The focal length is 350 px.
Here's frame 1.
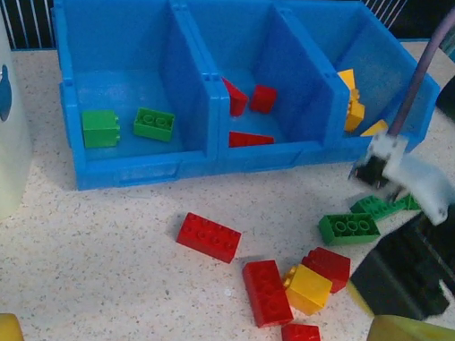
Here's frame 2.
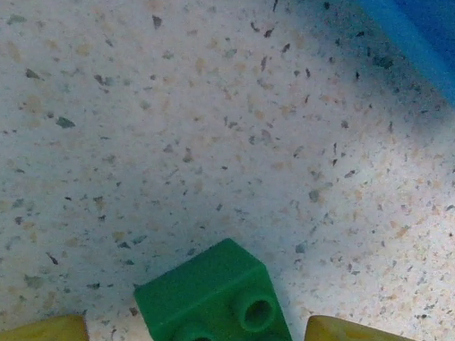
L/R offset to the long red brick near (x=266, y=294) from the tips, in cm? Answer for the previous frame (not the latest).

Right by 7.3 cm.

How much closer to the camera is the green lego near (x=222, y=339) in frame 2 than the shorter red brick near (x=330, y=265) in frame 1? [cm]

28.4 cm.

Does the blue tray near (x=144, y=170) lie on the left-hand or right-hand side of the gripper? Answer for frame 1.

Left.

